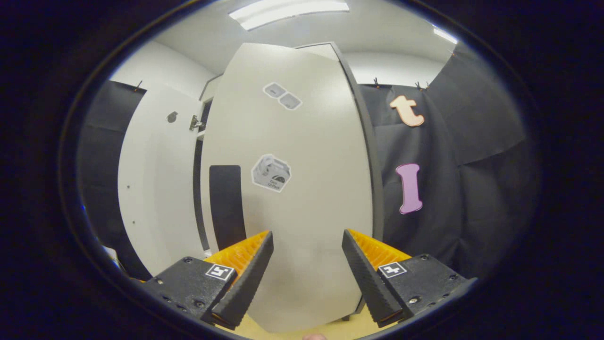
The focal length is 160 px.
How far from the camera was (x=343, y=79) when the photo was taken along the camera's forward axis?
0.26 meters

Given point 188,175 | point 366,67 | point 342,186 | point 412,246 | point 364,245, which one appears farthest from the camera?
point 366,67

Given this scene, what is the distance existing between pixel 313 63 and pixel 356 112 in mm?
189

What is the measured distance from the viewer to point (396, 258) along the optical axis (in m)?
0.08

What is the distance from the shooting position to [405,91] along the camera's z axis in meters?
0.73

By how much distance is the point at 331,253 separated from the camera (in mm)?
219

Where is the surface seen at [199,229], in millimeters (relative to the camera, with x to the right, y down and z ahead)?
(-336, 204, 374)

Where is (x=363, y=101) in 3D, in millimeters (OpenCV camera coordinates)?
(121, -163, 253)

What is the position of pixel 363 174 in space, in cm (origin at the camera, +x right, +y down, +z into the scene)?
(10.0, 0.1, 23.5)

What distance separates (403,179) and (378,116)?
0.45 metres

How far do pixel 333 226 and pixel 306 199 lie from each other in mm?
68

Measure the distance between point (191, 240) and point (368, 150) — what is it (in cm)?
53.8

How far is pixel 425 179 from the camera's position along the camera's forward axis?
2.074ft

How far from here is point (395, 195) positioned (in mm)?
669

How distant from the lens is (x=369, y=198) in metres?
0.23

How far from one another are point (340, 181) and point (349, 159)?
4.4 cm

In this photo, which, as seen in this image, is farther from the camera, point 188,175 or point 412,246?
point 412,246

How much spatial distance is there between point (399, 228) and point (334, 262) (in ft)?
2.16

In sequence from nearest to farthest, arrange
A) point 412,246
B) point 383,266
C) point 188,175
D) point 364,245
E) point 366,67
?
point 383,266
point 364,245
point 188,175
point 412,246
point 366,67

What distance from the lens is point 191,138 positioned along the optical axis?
0.38 meters

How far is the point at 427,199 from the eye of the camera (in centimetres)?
61.9

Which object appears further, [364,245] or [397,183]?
[397,183]

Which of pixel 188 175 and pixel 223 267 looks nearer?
pixel 223 267
